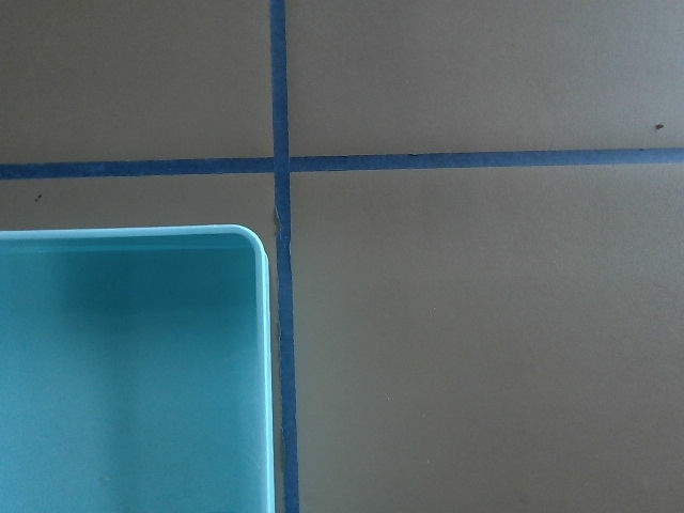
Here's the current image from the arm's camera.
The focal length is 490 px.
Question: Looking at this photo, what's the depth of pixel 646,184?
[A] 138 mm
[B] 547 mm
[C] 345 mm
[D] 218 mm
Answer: C

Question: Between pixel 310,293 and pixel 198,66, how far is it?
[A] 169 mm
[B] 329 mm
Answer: A

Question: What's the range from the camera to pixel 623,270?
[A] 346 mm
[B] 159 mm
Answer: A

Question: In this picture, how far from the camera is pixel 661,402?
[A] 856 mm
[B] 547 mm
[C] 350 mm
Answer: C

